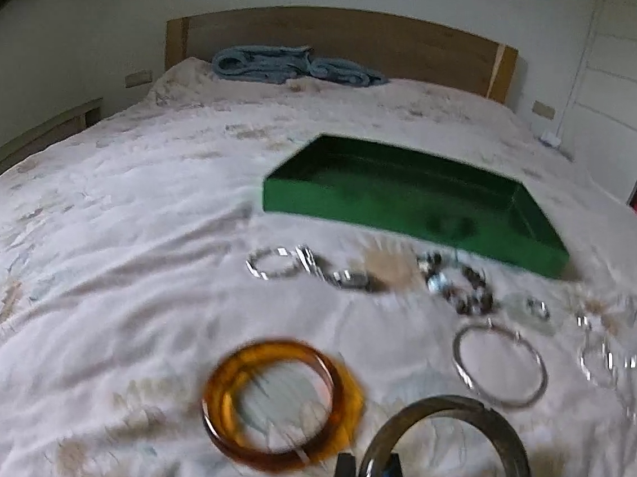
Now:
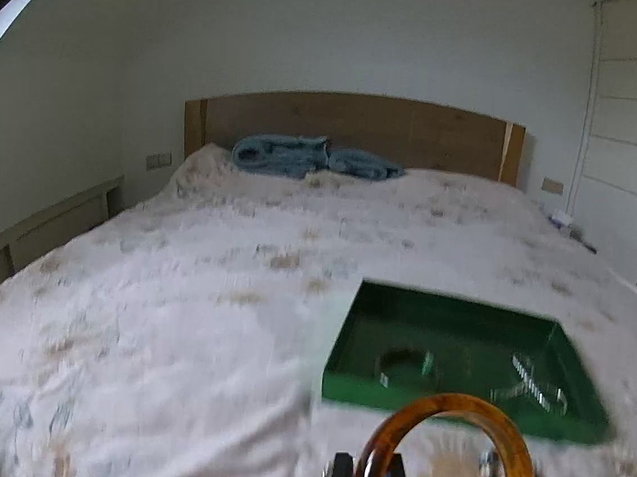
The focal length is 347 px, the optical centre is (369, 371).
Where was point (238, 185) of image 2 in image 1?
[217, 91]
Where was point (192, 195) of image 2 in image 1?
[171, 102]
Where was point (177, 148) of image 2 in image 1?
[158, 66]
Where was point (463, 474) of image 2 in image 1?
[398, 267]
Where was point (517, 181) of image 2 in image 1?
[506, 100]
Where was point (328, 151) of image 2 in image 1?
[310, 59]
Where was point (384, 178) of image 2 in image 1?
[366, 85]
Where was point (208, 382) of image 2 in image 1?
[158, 207]
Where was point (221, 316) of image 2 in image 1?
[182, 168]
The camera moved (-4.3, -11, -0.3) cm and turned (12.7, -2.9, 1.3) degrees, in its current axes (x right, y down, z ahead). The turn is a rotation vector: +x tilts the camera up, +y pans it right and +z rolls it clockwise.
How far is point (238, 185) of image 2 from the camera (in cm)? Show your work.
Same point in image 1: (217, 91)
Lens distortion: too large to triangulate
Depth by eye ≈ 117.1 cm
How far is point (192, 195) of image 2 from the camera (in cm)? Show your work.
Same point in image 1: (171, 102)
Lens distortion: too large to triangulate
Depth by eye ≈ 109.5 cm
